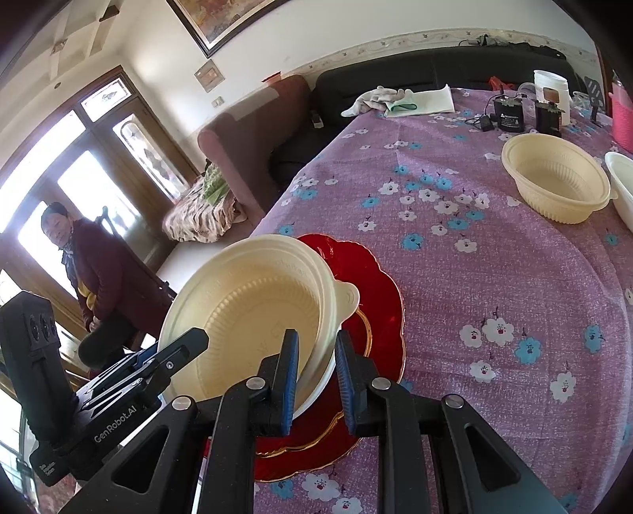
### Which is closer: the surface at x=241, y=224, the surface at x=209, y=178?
the surface at x=241, y=224

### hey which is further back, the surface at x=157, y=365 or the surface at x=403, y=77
the surface at x=403, y=77

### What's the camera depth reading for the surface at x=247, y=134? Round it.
approx. 46 inches

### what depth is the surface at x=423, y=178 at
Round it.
approx. 11 inches

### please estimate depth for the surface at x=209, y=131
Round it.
approx. 40 inches

